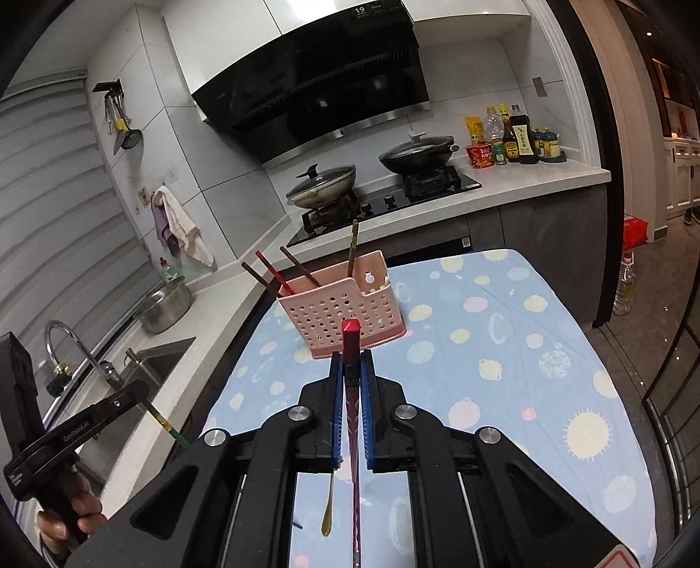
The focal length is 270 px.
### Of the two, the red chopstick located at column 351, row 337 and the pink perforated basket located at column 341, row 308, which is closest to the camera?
the red chopstick

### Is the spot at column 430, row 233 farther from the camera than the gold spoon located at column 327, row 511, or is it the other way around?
the spot at column 430, row 233

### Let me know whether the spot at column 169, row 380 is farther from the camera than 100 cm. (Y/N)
N

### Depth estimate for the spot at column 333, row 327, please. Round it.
18 in

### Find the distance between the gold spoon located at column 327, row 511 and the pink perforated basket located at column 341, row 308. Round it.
12 in

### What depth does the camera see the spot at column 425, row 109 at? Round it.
42 in

